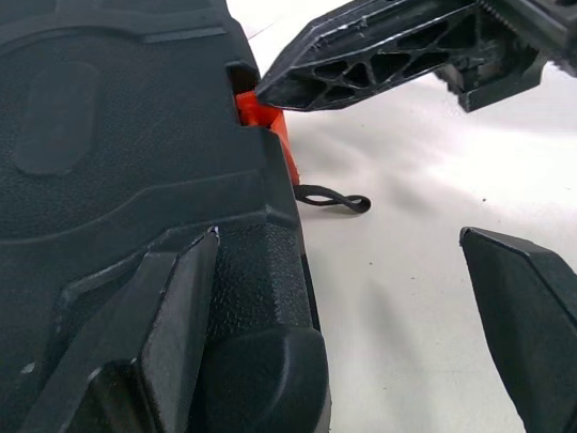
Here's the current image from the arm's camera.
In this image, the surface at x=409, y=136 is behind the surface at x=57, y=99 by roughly 6.8 cm.
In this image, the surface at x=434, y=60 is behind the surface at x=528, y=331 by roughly 5.7 cm.
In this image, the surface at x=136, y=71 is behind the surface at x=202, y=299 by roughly 5.2 cm.
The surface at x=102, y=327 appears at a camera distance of 6.6 cm.
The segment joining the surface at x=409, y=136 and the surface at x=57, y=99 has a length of 14.9 cm.
